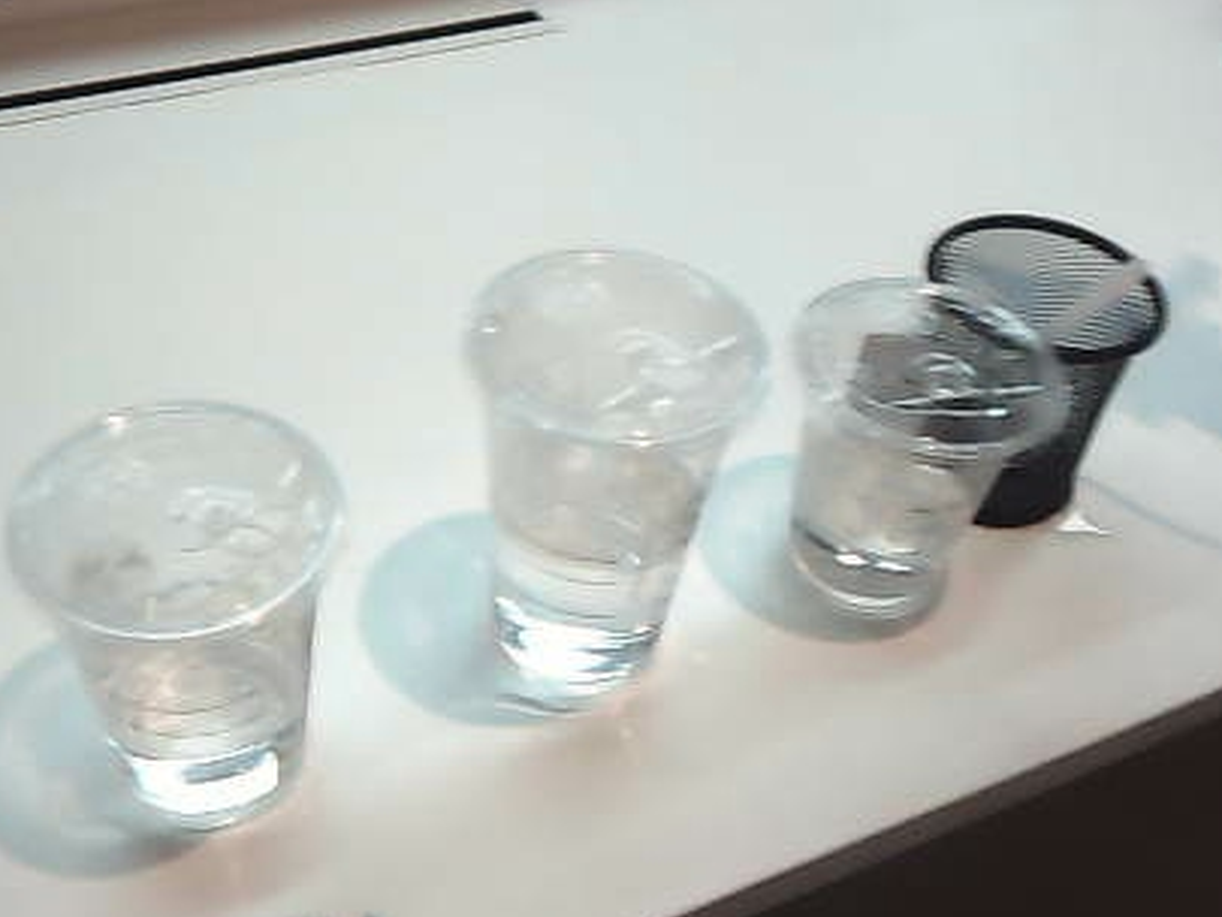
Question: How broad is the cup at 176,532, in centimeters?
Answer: Width-wise, the cup at 176,532 comes in at 8.4 cm.

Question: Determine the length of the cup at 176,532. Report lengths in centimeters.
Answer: The physical length of the cup at 176,532 comes to roughly 13.1 cm.

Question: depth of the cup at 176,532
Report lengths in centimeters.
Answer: The cup at 176,532 is at a depth of 39.5 cm.

